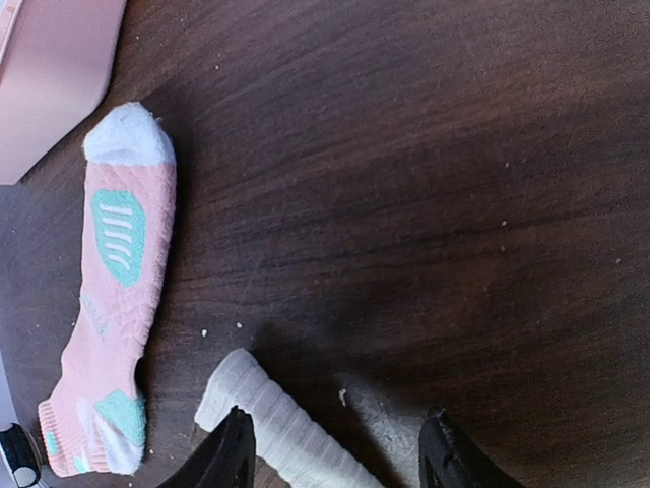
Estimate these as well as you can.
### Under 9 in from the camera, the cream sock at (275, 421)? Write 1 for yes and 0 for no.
1

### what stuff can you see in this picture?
there's a pink sock with white and teal patches, a pale ribbed item that looks like fabric, part of a smooth pink object, a small black thing at the left edge, and dark gripper fingers, all over a dark wood surface.

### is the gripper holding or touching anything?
it doesn't seem to be gripping anything, though one finger overlaps a pale ribbed item in the view, so i can't rule out that it's touching it.

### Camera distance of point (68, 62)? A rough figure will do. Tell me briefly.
About 6 in from the camera.

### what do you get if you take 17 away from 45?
45 minus 17 is 28.

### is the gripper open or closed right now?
it's open, with a clear gap between the two fingers.

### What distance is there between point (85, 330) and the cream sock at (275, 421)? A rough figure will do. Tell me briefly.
It's about 6 in.

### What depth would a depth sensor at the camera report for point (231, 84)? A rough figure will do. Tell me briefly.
The camera is 5 in from point (231, 84).

